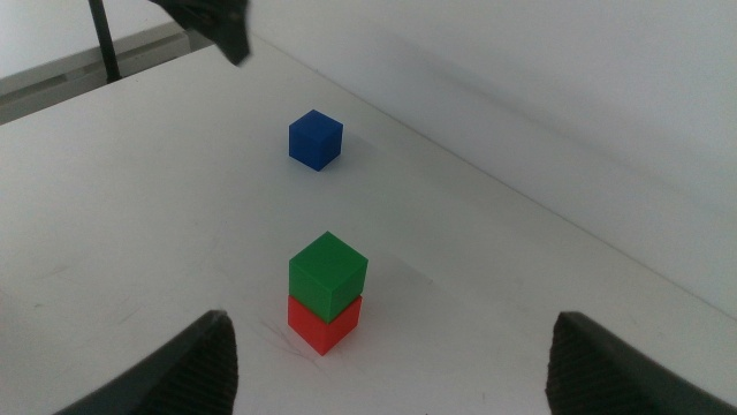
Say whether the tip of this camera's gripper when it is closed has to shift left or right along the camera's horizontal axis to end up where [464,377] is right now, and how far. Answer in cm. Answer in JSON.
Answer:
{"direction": "right", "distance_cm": 8.9}

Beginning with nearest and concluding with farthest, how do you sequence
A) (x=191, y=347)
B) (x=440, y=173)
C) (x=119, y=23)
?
(x=191, y=347), (x=440, y=173), (x=119, y=23)

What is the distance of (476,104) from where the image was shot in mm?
700

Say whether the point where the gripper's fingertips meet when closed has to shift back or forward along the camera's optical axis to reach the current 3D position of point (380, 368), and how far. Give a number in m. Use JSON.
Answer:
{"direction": "forward", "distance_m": 0.398}

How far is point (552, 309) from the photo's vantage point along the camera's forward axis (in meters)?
0.594

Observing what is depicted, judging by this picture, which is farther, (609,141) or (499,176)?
(499,176)

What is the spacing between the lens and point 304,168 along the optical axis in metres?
0.705

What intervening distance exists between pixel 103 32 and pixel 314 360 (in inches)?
22.82

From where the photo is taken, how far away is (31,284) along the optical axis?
53.5cm

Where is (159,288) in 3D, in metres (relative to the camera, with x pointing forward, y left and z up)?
(0.549, 0.220, -0.086)

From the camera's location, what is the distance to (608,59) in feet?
1.844

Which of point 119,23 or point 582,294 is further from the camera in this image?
point 119,23

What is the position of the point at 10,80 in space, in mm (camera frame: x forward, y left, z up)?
(742, 509, 180)

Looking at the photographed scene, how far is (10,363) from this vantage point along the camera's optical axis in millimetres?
476

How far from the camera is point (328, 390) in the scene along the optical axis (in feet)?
1.622

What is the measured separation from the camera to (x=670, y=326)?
59.7 centimetres

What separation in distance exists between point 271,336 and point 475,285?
0.239 meters

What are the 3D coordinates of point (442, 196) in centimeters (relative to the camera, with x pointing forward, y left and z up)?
(70.1, -10.0, 1.3)

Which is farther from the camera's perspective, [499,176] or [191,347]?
[499,176]

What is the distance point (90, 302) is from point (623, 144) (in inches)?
23.60

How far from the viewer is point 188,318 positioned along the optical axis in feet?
1.733

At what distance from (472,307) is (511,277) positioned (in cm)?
7.2

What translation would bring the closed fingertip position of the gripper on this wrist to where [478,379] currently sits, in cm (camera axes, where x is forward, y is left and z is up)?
(40.3, -10.3, -14.1)

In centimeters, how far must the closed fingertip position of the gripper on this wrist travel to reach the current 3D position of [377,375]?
41.4

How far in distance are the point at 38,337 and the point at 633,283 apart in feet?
2.140

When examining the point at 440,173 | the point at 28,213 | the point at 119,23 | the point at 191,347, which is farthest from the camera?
the point at 119,23

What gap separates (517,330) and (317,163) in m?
0.326
